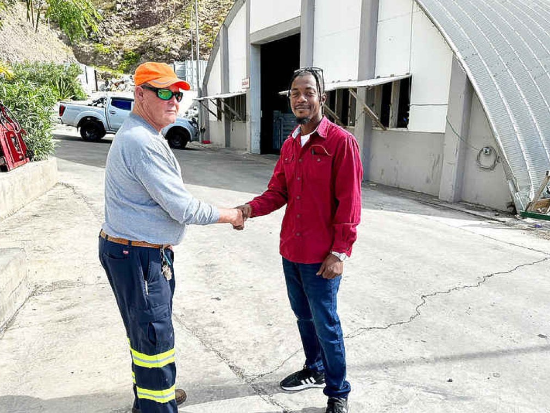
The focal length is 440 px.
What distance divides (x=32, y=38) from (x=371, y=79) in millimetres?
38439

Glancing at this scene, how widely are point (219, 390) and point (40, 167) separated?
293 inches

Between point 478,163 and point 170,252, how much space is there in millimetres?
8166

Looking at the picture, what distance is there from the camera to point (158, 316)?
2245mm

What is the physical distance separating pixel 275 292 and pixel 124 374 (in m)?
1.80

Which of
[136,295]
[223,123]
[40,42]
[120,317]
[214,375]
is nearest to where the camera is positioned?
[136,295]

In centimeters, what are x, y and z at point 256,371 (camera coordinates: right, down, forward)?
(-13, 116, 307)

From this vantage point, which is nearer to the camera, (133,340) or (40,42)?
(133,340)

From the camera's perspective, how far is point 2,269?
3571mm

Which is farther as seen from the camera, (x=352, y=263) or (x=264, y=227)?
(x=264, y=227)

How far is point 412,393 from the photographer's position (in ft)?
9.40

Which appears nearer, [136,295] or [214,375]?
[136,295]

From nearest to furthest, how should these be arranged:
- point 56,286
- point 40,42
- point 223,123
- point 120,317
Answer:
point 120,317
point 56,286
point 223,123
point 40,42

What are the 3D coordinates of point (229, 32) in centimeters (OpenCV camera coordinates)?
(-205, -789, 1993)

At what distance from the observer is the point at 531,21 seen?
1040 centimetres

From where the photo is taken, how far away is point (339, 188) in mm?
2425

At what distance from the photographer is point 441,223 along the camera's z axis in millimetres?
7627

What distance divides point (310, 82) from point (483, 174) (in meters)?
7.65

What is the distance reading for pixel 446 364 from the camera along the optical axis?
10.5 ft

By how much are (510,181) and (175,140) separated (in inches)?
570

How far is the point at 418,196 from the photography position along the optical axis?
10.1 metres

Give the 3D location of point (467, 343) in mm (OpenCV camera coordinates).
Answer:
(1535, 1088, 3530)

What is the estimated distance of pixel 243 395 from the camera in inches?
110
